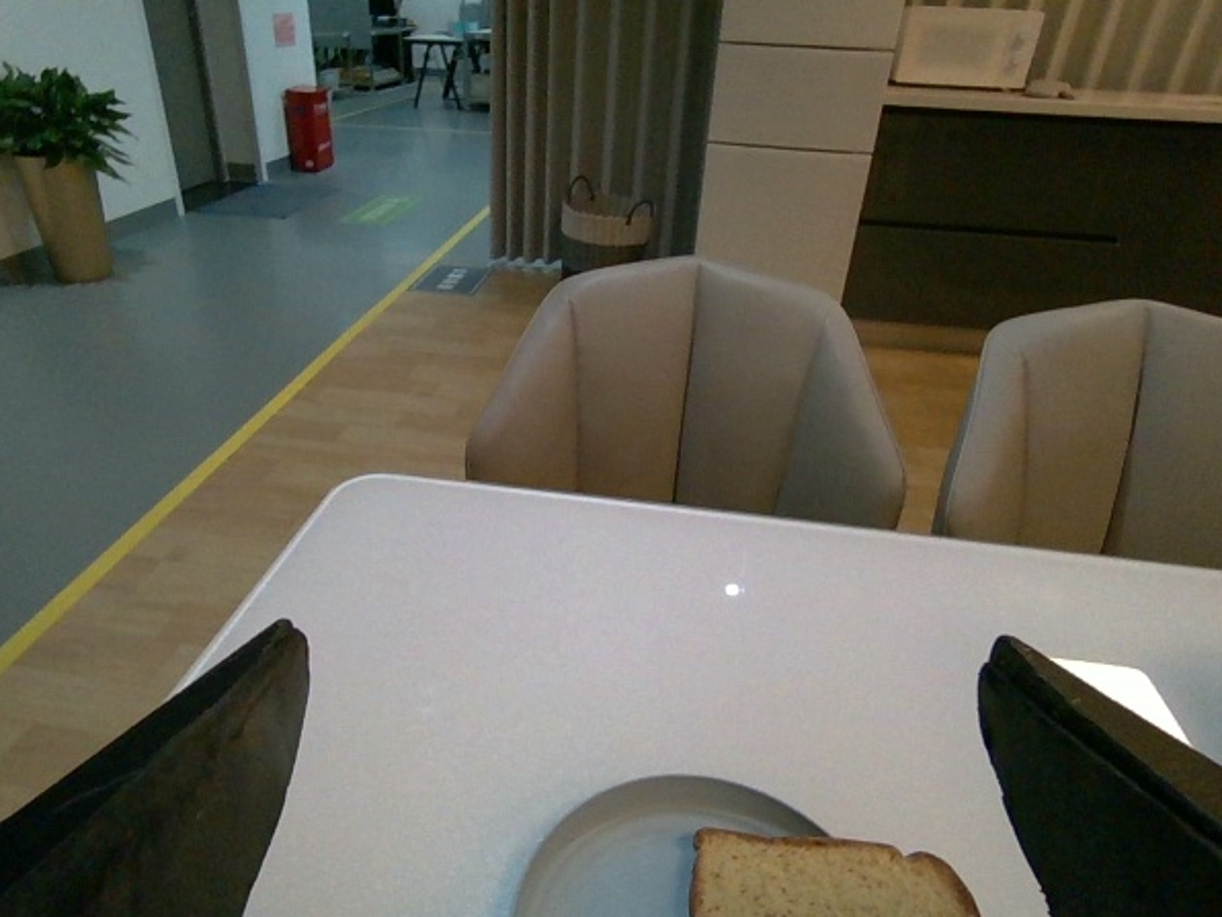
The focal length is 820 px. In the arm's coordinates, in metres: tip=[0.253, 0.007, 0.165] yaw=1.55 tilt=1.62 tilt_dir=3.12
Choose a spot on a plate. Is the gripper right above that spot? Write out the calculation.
Plate: at (597, 883)
Spot straight below the gripper: below the image
Error right in the image ~ 0.021 m
Error up in the image ~ 0.218 m
Image right, in the arm's axes = (cos(yaw), sin(yaw)) = (cos(1.55), sin(1.55)) = (0.021, 1.000)
Image up, in the arm's axes = (-sin(yaw), cos(yaw)) = (-1.000, 0.021)
Move = error right * image right + error up * image up = 0.021 * (0.021, 1.000) + 0.218 * (-1.000, 0.021) = (-0.218, 0.026) m
Goal = tip + move = (0.253, 0.007) + (-0.218, 0.026) = (0.035, 0.033) m
Length of the move = sqrt((-0.218)**2 + 0.026**2) = 0.220 m
Lined up (within 0.02 m)? 0.220 >= 0.02, so no
